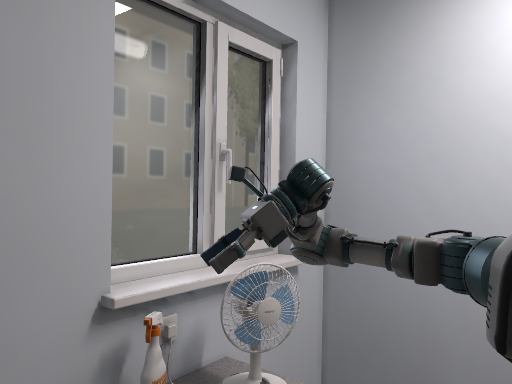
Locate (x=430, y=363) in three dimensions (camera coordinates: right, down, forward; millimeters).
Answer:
(750, 737, 1837)

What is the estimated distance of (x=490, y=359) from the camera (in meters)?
1.697

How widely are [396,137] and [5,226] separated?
1.576 metres

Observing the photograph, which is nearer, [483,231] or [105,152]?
[105,152]

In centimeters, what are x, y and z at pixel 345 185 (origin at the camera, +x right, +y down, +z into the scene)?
(43.7, -3.2, 208.6)

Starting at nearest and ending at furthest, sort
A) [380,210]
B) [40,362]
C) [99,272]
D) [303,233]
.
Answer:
[303,233]
[40,362]
[99,272]
[380,210]

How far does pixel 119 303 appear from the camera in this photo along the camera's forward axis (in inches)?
45.09

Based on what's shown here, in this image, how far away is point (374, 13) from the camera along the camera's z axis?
2.001 meters

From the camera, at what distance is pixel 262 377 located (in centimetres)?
126.1

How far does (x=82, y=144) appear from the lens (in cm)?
111.7

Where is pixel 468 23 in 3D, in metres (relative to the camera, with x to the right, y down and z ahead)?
(0.872, -0.692, 1.754)

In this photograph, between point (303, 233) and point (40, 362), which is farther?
point (40, 362)

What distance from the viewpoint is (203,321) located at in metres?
1.485

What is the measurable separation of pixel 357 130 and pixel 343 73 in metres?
0.296

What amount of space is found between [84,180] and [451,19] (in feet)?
5.237

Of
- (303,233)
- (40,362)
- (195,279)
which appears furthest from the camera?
(195,279)

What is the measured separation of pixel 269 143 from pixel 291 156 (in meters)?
0.125

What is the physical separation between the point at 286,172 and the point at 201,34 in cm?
70.6

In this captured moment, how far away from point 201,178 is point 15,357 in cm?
82.8

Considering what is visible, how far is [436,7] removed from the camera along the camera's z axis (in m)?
1.832

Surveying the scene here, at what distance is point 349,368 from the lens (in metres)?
2.066

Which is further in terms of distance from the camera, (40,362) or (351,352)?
(351,352)

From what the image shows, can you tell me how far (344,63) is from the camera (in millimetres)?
2093
